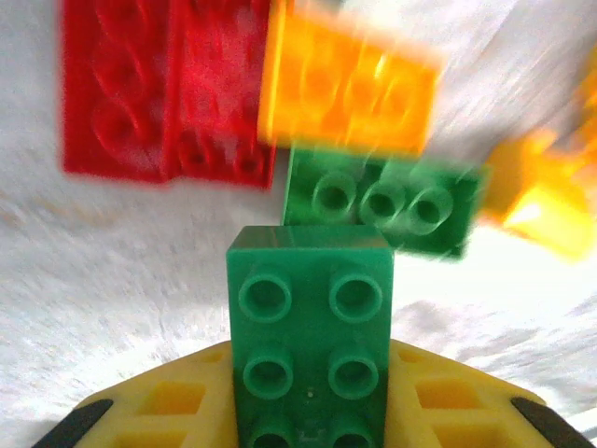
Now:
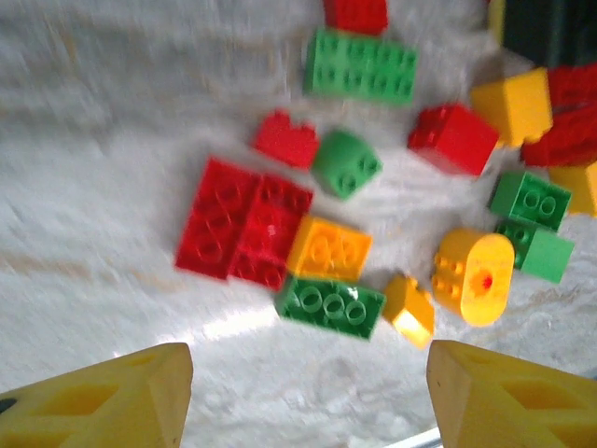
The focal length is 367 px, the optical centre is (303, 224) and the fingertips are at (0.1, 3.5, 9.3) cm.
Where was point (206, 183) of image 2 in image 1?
out of view
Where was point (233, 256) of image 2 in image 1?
[164, 135]
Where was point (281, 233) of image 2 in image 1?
[246, 77]
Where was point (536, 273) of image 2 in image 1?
out of view
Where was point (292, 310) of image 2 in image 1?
[303, 219]
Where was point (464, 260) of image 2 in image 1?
out of view
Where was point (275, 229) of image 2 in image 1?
[233, 70]
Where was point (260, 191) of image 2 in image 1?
out of view
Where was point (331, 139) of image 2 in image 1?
out of view
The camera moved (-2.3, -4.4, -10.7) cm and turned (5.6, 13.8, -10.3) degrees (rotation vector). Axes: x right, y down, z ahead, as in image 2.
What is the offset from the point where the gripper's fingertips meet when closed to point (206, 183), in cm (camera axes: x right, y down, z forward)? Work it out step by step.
In image 1: out of view, so can't triangulate
Depth ≈ 19.7 cm
Right of the camera = (x - centre x) × depth / focal length = (206 - 303) × 19.7 / 367 = -5.2 cm
Down from the camera = (y - centre y) × depth / focal length = (183 - 224) × 19.7 / 367 = -2.2 cm
Offset = (right, down, depth) - fingertips = (-5.2, -2.2, 19.7) - (0.1, 3.5, 9.3) = (-5.3, -5.7, 10.4) cm
Would the fingertips close on that exact spot? no
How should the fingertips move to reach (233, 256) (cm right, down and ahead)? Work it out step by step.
In image 1: (164, 135)
Lens distortion: small
Corrected for the turn = (164, 135) rotated by (-5.6, -13.8, 10.3) degrees = (74, 129)
Parallax in x = 74 - 233 = -159 px
Pixels from centre = 74 - 303 = -229 px
Depth = (focal length × move right - pixels from centre × move ahead) / parallax = (367 × (-2.3) - (-229) × (-10.7)) / (-159) = (-844.1 - 2450.3) / (-159) = -3294.4 / (-159) = 20.7 cm
Right of the camera = (x - centre x) × depth / focal length = (233 - 303) × 20.7 / 367 = -3.9 cm
Down from the camera = (y - centre y) × depth / focal length = (256 - 224) × 20.7 / 367 = 1.8 cm
Offset = (right, down, depth) - fingertips = (-3.9, 1.8, 20.7) - (0.1, 3.5, 9.3) = (-4.0, -1.7, 11.4) cm
Would the fingertips close on that exact spot? no
